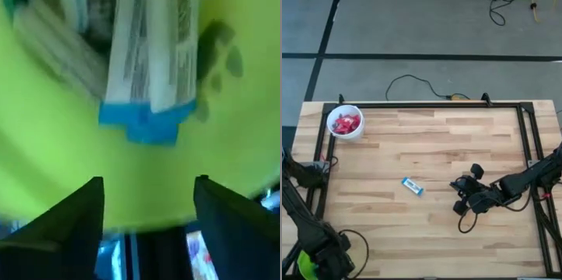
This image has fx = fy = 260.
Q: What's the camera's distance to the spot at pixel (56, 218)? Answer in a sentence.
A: The spot at pixel (56, 218) sits about 68 mm away.
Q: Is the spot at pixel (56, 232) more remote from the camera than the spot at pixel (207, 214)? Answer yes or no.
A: No
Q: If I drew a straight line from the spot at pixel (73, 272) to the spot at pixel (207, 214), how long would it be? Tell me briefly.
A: Approximately 50 mm.
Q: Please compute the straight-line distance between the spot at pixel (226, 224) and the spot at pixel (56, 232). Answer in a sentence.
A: I get 49 mm.
